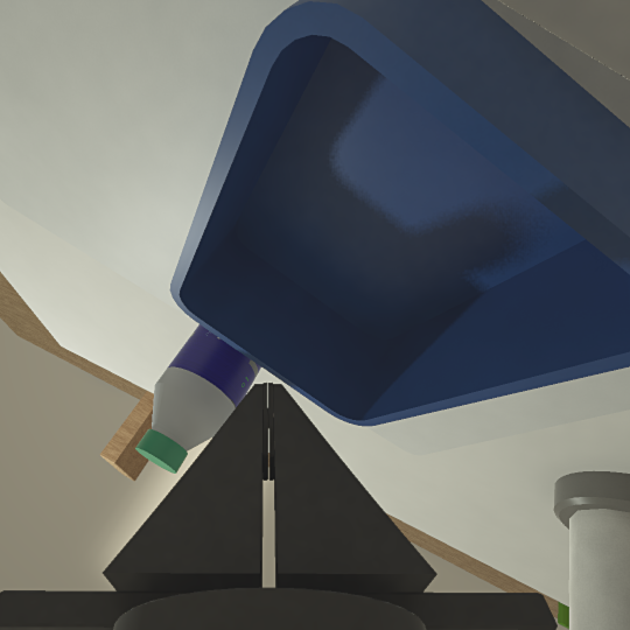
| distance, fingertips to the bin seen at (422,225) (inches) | 4.2 |
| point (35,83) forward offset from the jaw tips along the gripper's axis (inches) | 6.9 |
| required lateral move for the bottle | left |
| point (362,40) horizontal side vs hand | right |
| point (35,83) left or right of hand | left |
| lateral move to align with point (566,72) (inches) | 3.6 right |
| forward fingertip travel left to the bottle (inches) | 2.5 |
